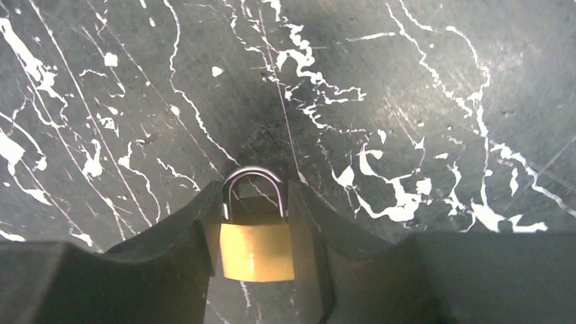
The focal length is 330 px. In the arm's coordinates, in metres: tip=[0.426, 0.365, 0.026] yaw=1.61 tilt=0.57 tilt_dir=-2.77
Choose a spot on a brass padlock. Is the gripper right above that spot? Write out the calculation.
Brass padlock: pixel (256, 236)
Spot straight below the gripper: (245, 180)
Gap right in the image ≈ 0.008 m
Gap up in the image ≈ -0.022 m
Image right, in the arm's axes = (cos(yaw), sin(yaw)) = (cos(1.61), sin(1.61)) = (-0.039, 0.999)
Image up, in the arm's axes = (-sin(yaw), cos(yaw)) = (-0.999, -0.039)
Move = gap right × image right + gap up × image up = 0.008 × (-0.039, 0.999) + (-0.022) × (-0.999, -0.039) = (0.022, 0.009) m
Goal = tip + move = (0.426, 0.365) + (0.022, 0.009) = (0.448, 0.374) m
Length of the move = √(0.022² + 0.009²) = 0.024 m
Lined up (within 0.02 m)? 0.024 ≥ 0.02, so no
